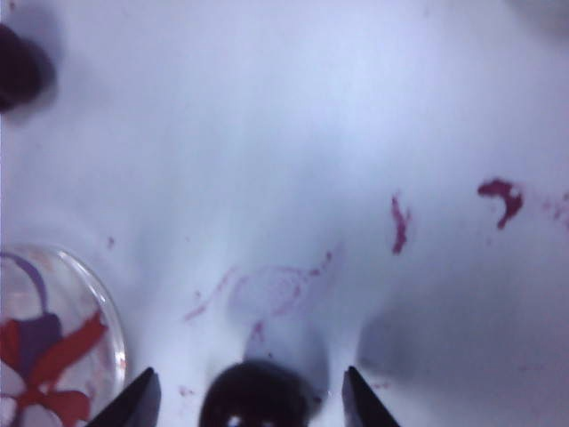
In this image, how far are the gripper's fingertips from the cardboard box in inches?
This photo doesn't show any cardboard box.

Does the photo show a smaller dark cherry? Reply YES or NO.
YES

